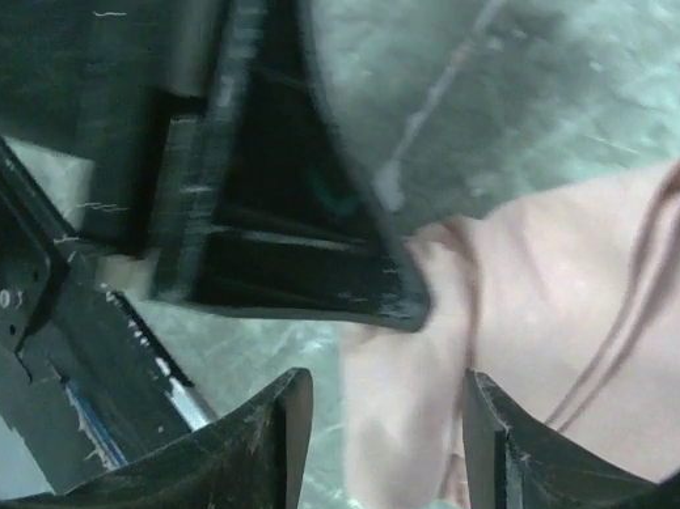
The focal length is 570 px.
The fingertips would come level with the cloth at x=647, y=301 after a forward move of 27 mm.
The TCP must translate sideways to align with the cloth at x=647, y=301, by 75 mm to the right.
